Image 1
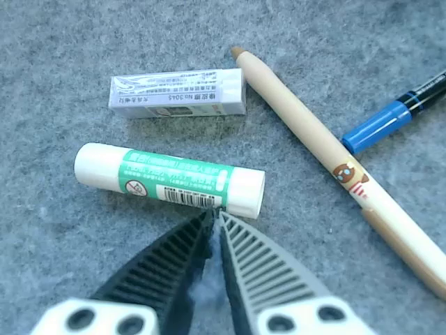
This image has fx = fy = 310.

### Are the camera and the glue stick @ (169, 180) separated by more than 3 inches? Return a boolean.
true

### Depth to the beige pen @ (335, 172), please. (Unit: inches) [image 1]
around 5.0 inches

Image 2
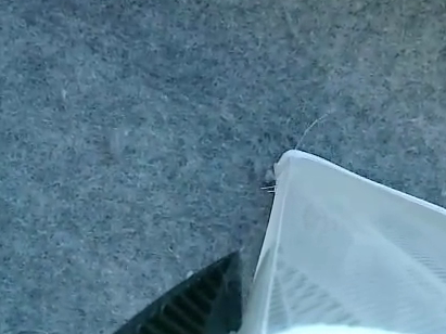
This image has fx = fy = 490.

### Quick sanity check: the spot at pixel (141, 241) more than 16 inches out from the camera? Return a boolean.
false

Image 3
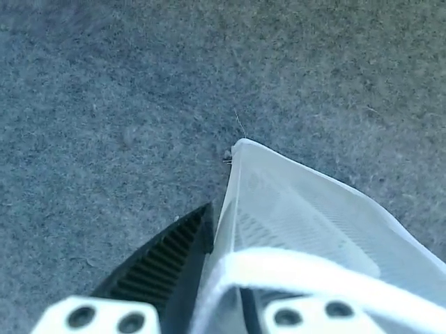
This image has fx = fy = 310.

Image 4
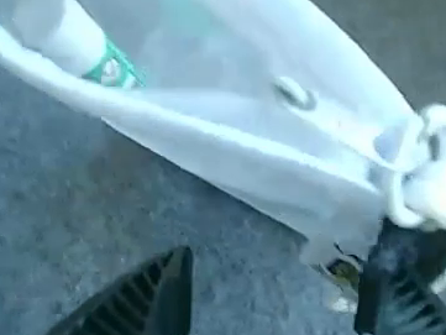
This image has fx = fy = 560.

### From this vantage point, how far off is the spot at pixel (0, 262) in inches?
around 10.9 inches

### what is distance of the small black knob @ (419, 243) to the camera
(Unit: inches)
around 4.6 inches

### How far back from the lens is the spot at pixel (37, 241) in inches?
around 11.1 inches

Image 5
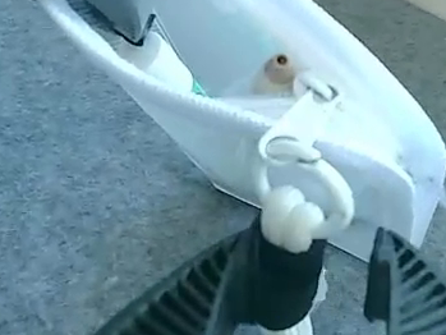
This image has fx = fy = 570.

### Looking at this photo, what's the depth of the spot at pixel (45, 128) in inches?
around 15.2 inches

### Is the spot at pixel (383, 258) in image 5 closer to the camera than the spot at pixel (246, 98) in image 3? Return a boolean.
true

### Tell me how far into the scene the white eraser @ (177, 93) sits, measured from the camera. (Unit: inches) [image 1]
around 5.3 inches

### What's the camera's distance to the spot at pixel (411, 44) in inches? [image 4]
around 14.6 inches

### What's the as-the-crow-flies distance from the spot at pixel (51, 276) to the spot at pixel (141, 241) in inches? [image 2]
around 2.1 inches

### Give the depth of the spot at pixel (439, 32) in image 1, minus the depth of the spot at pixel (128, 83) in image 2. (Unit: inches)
-5.7 inches

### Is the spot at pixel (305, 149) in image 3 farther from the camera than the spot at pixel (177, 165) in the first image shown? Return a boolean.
true

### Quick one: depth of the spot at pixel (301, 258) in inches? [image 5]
around 4.7 inches

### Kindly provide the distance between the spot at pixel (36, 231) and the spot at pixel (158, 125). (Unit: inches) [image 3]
around 5.5 inches

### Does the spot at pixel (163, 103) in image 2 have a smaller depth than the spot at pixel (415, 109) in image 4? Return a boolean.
true

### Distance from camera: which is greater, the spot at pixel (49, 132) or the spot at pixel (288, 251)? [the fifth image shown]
the spot at pixel (49, 132)

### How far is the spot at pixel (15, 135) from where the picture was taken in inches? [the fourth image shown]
around 12.4 inches

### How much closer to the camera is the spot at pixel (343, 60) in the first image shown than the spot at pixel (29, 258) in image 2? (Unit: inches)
5.3 inches

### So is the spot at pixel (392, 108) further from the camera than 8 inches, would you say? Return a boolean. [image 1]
false

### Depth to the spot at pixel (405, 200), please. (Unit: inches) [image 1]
around 5.0 inches

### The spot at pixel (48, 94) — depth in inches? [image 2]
around 11.0 inches

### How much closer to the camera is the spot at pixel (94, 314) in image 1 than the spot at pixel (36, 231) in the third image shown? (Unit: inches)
7.8 inches

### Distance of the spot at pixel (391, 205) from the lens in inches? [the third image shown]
around 10.9 inches

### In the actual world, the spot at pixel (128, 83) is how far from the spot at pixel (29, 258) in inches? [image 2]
around 4.3 inches

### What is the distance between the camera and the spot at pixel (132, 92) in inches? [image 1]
around 5.5 inches

